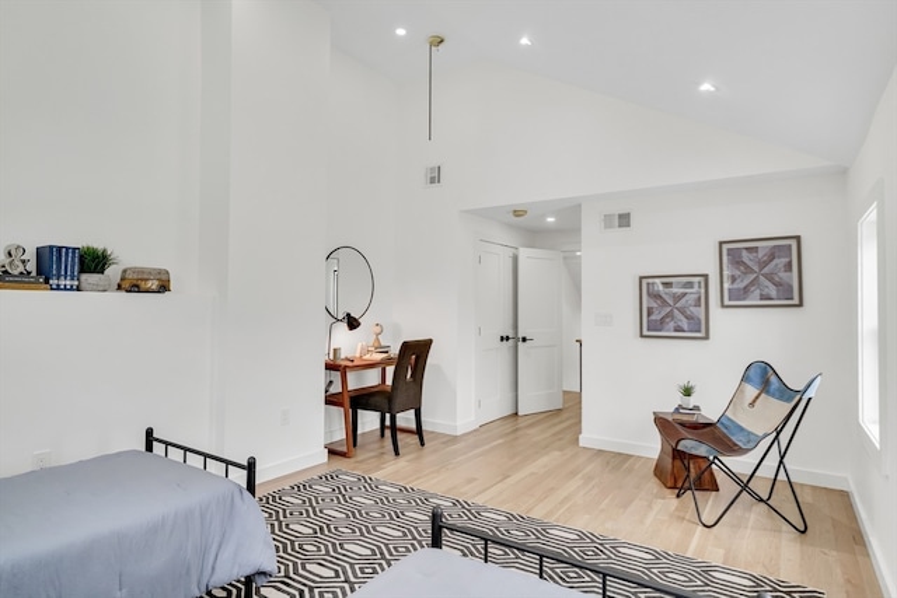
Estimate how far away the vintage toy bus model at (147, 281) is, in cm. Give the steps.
Endpoints: (118, 279), (170, 280)
Real size ≈ 33.4 cm
Size in pixels = √((170 - 118)² + (280 - 279)²) = 52 px
Focal length ≈ 510 px
Distance from the camera = focal length · real size / size in pixels = 510 · 33.4 / 52 = 327.6 cm
